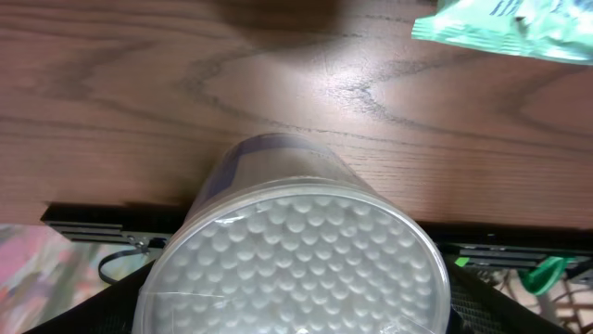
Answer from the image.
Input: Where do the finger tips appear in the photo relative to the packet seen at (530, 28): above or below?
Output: below
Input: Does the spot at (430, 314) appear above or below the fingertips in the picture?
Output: below
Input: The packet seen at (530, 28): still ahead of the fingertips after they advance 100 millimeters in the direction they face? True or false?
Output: false
